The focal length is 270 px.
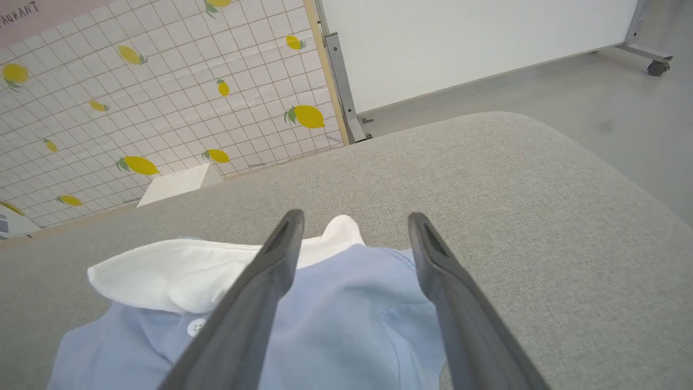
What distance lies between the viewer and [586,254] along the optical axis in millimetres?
212

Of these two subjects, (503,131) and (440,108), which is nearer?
(503,131)

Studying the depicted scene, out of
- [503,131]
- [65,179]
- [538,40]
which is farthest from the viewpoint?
[538,40]

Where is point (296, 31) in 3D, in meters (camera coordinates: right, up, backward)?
(-0.130, 0.424, -0.695)

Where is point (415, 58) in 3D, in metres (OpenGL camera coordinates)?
(0.257, 0.494, -0.977)

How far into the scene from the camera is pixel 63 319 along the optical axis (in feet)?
0.874

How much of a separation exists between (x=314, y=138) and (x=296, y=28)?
0.330m

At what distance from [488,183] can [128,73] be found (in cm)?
90.3

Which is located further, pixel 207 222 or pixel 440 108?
pixel 440 108

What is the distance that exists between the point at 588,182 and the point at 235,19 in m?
0.781

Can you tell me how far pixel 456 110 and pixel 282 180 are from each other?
0.930m

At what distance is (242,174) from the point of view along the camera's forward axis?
3.152 ft

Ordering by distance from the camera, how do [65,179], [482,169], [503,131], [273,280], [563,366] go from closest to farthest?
[273,280] < [563,366] < [482,169] < [503,131] < [65,179]

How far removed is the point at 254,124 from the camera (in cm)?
84.7

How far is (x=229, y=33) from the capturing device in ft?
2.217

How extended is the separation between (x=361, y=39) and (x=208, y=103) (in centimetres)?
54.4

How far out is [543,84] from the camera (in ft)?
3.518

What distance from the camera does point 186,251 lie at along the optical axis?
0.606 feet

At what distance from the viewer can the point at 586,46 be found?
3.379 ft

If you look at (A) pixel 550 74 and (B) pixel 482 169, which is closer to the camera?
(B) pixel 482 169

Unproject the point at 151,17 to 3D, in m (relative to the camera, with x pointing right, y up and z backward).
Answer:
(-0.473, 0.428, -0.627)

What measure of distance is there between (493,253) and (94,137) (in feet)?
3.577

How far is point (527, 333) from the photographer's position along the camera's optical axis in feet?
0.591
